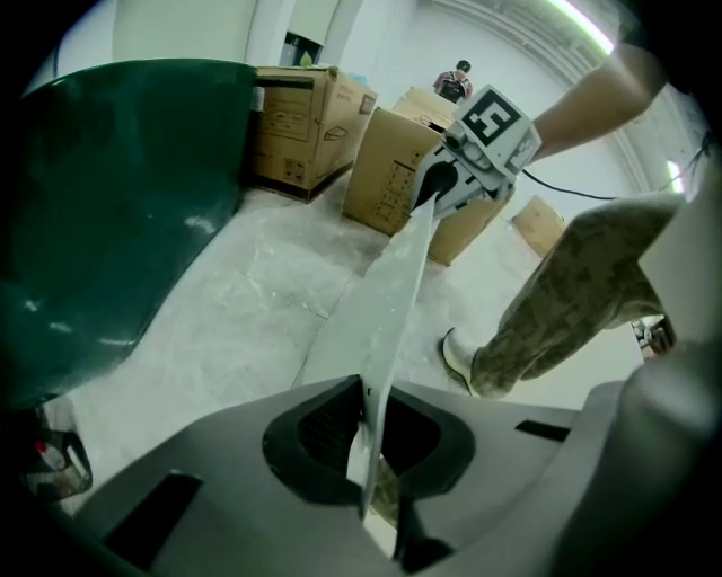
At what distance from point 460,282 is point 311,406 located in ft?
2.917

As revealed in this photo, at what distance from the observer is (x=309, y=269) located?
21.83 inches

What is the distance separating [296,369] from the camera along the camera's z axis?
0.390 meters

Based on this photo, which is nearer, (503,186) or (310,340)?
(503,186)

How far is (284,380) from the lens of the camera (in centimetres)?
36.7

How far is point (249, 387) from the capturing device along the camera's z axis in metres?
0.331

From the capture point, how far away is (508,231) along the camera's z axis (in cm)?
175.8

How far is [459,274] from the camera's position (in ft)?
2.675

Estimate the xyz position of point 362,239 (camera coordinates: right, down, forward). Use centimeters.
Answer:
(0.7, -21.5, 71.5)

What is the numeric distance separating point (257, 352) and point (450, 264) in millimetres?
912

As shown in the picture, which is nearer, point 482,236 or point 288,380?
point 288,380

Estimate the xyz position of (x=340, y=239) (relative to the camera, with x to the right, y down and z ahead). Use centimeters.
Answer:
(-8.5, -20.3, 67.4)

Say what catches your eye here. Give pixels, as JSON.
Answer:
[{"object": "dark green bathtub", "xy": [114, 204]}]

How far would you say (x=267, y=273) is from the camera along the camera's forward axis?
499mm

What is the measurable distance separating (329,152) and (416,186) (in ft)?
2.209

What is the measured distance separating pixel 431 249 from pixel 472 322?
379 mm

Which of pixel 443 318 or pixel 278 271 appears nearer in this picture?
pixel 278 271

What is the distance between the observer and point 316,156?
56.7 centimetres
